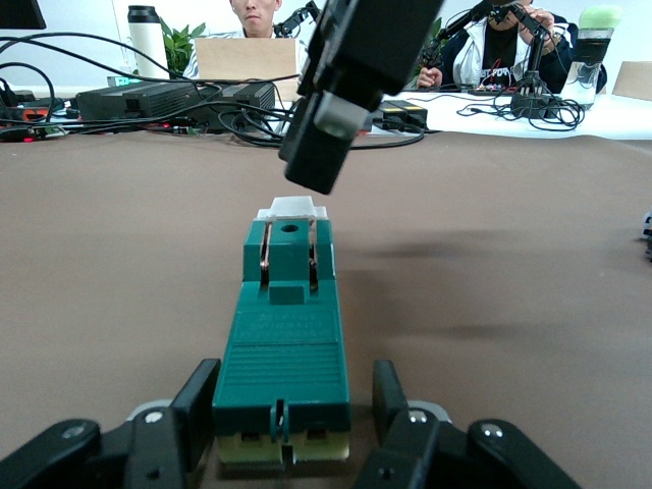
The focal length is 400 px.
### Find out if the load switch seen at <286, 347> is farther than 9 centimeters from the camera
yes

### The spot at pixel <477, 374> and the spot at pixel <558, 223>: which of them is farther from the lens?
The spot at pixel <558, 223> lies farther out.

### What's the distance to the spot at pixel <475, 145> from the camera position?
I'd estimate 55.6 centimeters.

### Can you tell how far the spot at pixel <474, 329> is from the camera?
20.0 centimeters from the camera.

